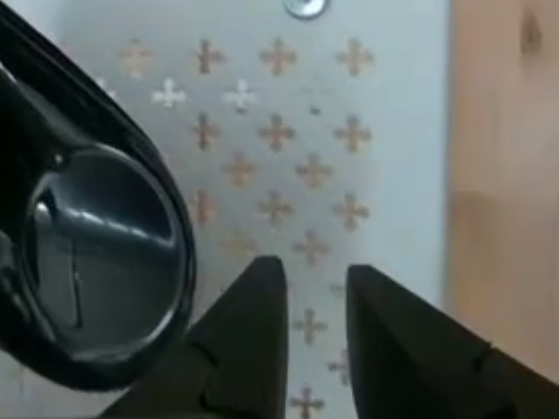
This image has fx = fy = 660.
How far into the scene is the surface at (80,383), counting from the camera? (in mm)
128 millimetres
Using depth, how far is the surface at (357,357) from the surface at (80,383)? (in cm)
6.1 centimetres
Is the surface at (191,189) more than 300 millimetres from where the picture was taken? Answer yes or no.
No
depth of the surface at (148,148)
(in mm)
128 millimetres
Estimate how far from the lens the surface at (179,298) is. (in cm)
12.9 centimetres
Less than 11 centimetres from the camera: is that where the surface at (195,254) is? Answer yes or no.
No
